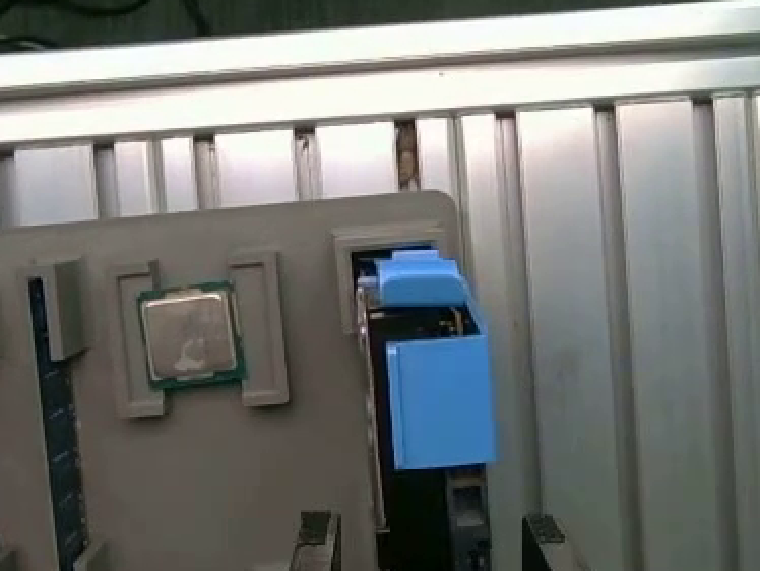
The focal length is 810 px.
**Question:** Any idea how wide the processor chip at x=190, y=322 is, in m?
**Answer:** The processor chip at x=190, y=322: about 0.034 meters.

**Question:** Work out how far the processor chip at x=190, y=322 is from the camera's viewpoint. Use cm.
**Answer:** That's 30.1 centimeters.

